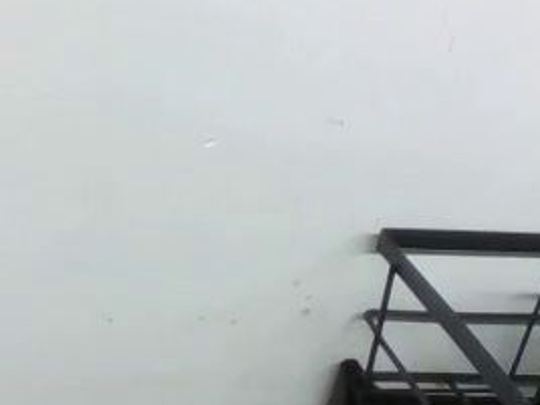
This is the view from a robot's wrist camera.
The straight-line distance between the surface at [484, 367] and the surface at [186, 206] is 18 cm.
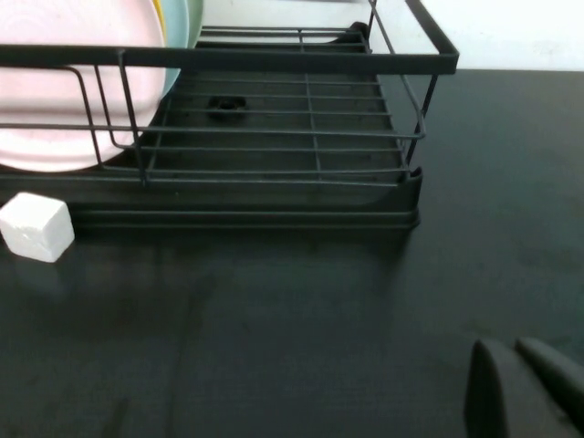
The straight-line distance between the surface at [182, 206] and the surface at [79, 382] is 15 cm.
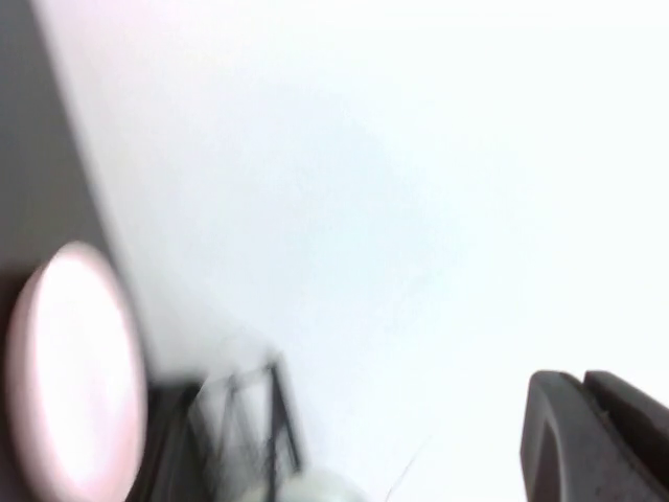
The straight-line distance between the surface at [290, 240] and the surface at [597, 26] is 38 cm.
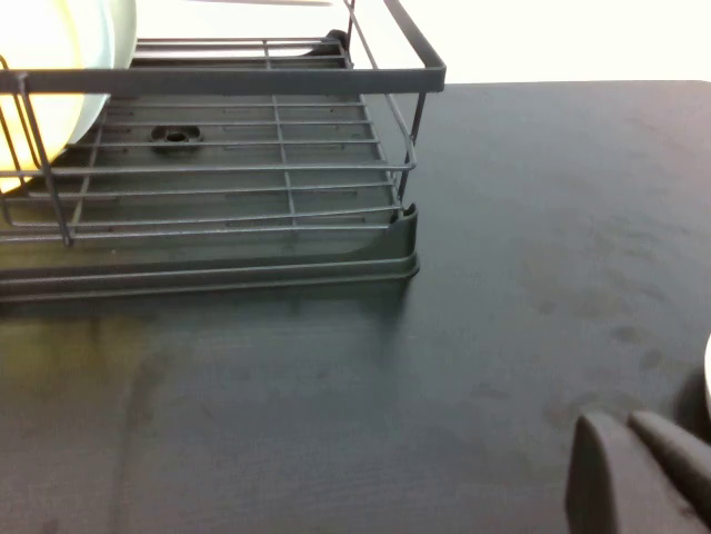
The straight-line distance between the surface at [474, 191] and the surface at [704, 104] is 33 cm.
